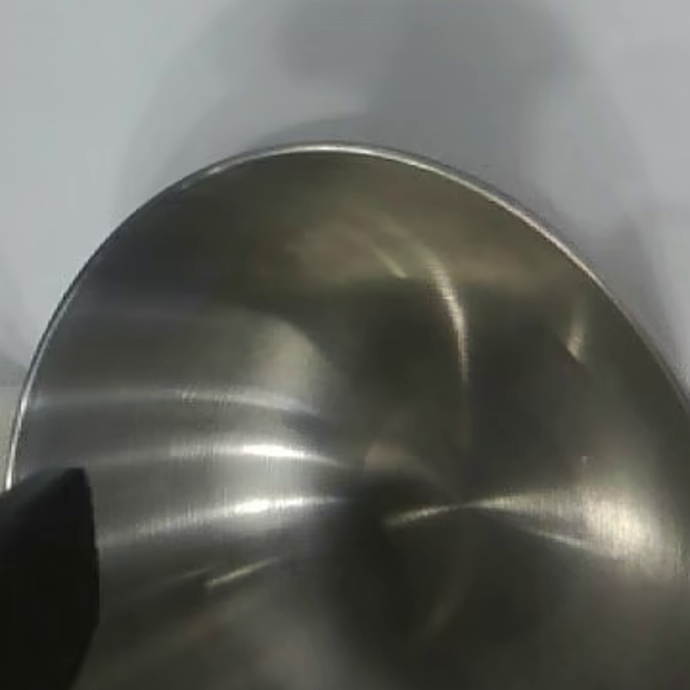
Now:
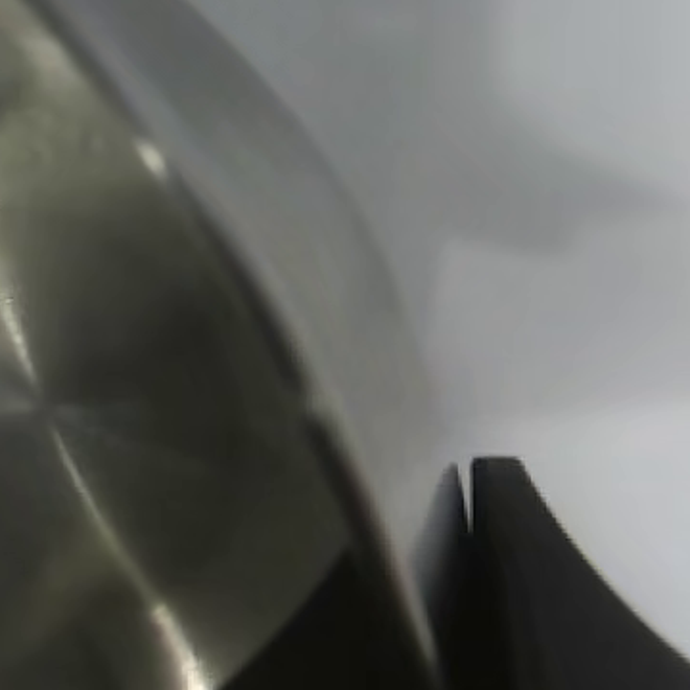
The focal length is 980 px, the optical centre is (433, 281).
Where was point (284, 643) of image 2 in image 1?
on the gripper
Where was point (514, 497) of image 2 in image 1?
on the gripper
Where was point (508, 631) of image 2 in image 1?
on the gripper
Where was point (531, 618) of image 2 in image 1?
on the gripper
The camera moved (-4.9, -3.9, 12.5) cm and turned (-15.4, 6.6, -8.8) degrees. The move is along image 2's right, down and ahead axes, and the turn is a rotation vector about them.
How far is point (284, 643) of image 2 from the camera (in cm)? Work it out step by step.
Match in image 1: it moves with the camera, so can't triangulate
Depth by eye ~ 8.0 cm
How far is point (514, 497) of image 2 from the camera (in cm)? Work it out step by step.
Match in image 1: it moves with the camera, so can't triangulate
Depth by eye ~ 10.6 cm
